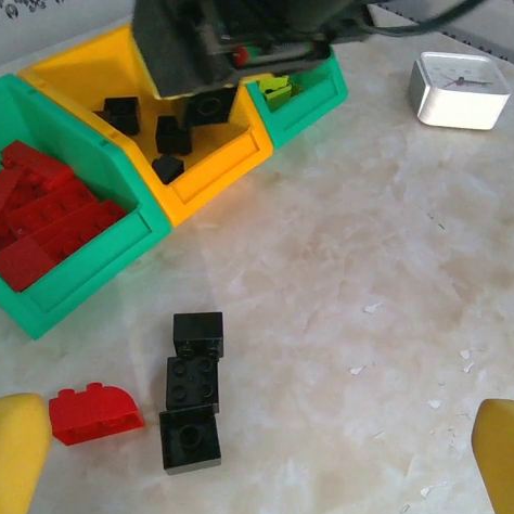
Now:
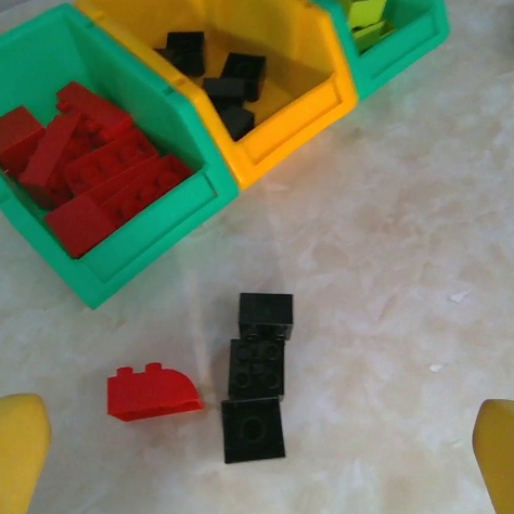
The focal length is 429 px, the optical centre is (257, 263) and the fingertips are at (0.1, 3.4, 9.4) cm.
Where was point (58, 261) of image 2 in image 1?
[1, 295]
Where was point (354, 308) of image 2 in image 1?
[281, 325]
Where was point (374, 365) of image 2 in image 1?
[302, 373]
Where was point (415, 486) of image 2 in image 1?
[344, 477]
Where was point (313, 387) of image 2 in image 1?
[247, 397]
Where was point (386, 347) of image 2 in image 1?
[311, 356]
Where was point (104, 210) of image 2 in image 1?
[46, 250]
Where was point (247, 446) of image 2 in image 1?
[184, 451]
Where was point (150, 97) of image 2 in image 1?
[87, 149]
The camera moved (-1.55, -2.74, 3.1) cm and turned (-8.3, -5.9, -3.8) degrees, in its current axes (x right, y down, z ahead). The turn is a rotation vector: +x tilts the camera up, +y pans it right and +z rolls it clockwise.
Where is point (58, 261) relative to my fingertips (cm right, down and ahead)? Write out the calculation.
Match in image 1: (1, 295)
Lens distortion: small
Corrected for the turn = (1, 295) rotated by (8.3, 5.9, 3.8) degrees = (58, 218)
Parallax in y = 218 − 261 = -43 px
Pixels from centre = 218 − 263 = -45 px
Depth = (focal length × move down − pixels from centre × move ahead) ÷ parallax = (429 × (-2.74) − (-45) × 3.1) ÷ (-43) = (-1175.46 − (-139.5)) ÷ (-43) = -1035.96 ÷ (-43) = 24.1 cm
Right of the camera ≈ -11.4 cm
Down from the camera ≈ -0.1 cm
From the fingertips = (right, down, depth) − fingertips = (-11.4, -0.1, 24.1) − (0.1, 3.4, 9.4) = (-11.5, -3.5, 14.7) cm
Between the fingers? no
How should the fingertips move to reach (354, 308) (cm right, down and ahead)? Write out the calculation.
Match in image 1: (281, 325)
Lens distortion: small
Corrected for the turn = (281, 325) rotated by (8.3, 5.9, 3.8) degrees = (323, 266)
Parallax in y = 266 − 308 = -42 px
Pixels from centre = 266 − 263 = 3 px
Depth = (focal length × move down − pixels from centre × move ahead) ÷ parallax = (429 × (-2.74) − 3 × 3.1) ÷ (-42) = (-1175.46 − 9.3) ÷ (-42) = -1184.76 ÷ (-42) = 28.2 cm
Right of the camera = (x − centre x) × depth ÷ focal length = (354 − 257) × 28.2 ÷ 429 = 6.4 cm
Down from the camera = (y − centre y) × depth ÷ focal length = (308 − 263) × 28.2 ÷ 429 = 3.0 cm
From the fingertips = (right, down, depth) − fingertips = (6.4, 3.0, 28.2) − (0.1, 3.4, 9.4) = (6.3, -0.4, 18.8) cm
Between the fingers? no
